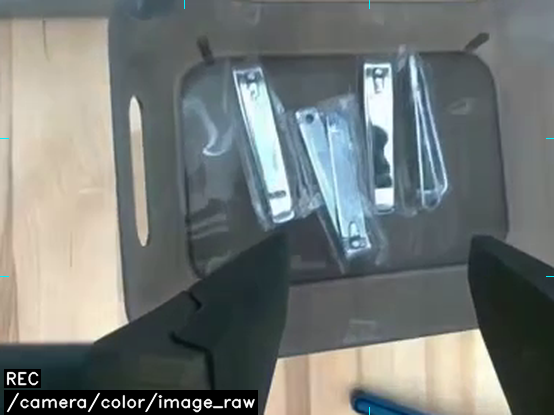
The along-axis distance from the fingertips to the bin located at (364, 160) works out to 14.5 centimetres.
